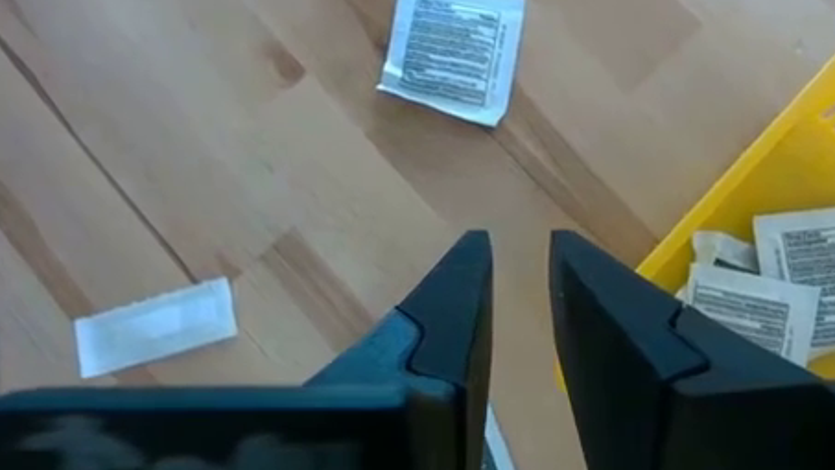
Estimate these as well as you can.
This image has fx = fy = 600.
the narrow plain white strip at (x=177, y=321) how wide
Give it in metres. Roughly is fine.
About 0.02 m.
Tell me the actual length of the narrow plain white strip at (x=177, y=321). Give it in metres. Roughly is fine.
About 0.06 m.
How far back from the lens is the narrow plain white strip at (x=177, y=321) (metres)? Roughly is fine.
About 0.23 m.
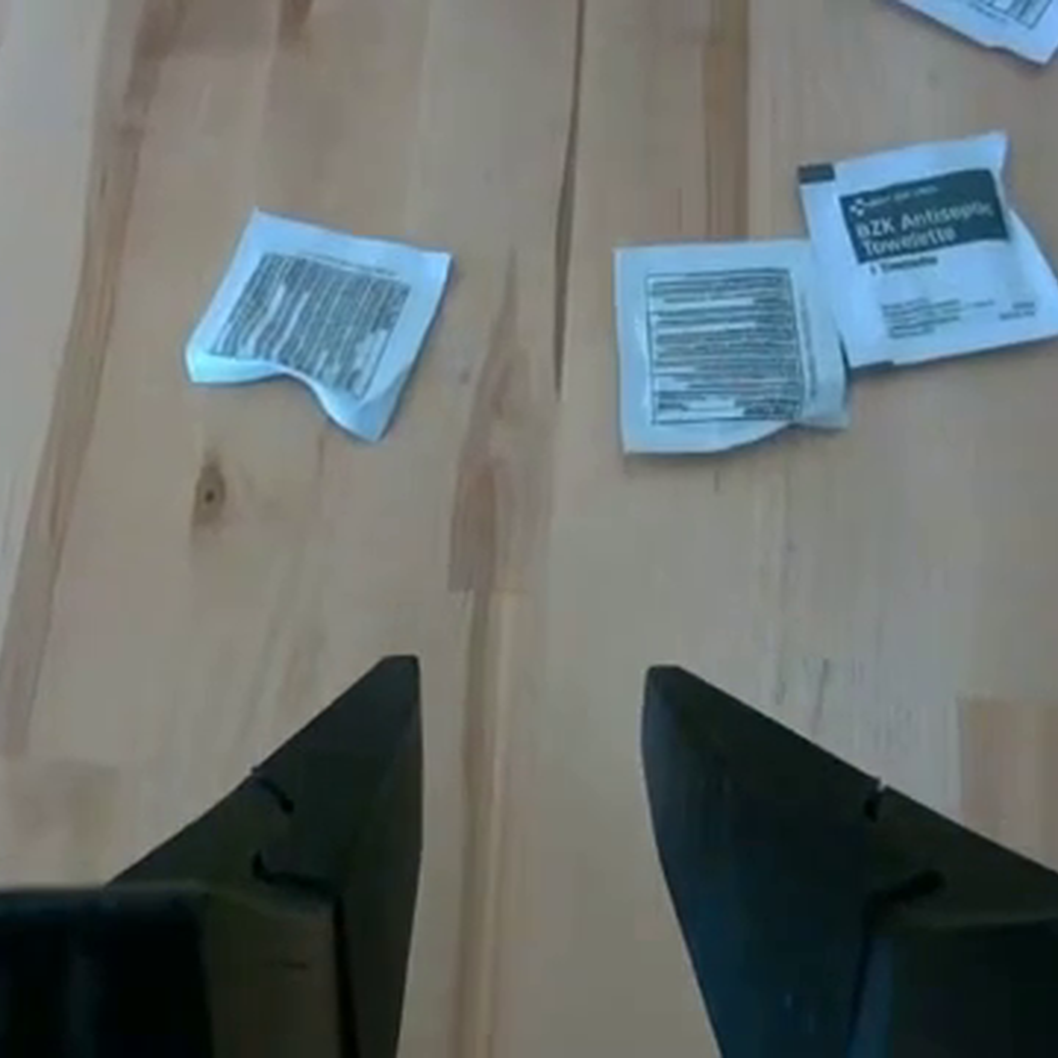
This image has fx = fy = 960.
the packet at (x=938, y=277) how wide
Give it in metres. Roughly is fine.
About 0.05 m.
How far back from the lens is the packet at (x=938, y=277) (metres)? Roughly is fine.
About 0.22 m.
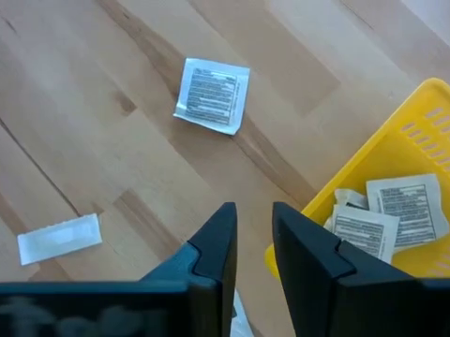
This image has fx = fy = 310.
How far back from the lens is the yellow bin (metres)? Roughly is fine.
About 0.21 m.
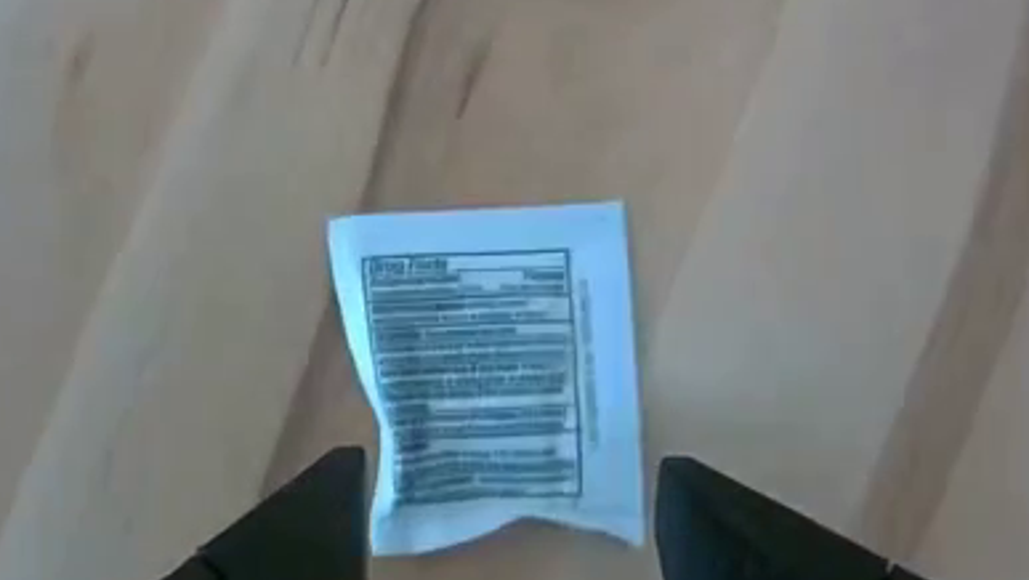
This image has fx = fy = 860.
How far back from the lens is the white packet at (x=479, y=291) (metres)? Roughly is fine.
About 0.14 m.
